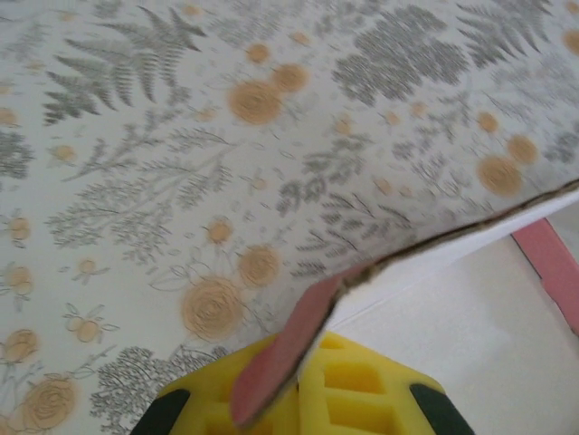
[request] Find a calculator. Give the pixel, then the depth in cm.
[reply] not found
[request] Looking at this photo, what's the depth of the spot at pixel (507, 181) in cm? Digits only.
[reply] 30.1
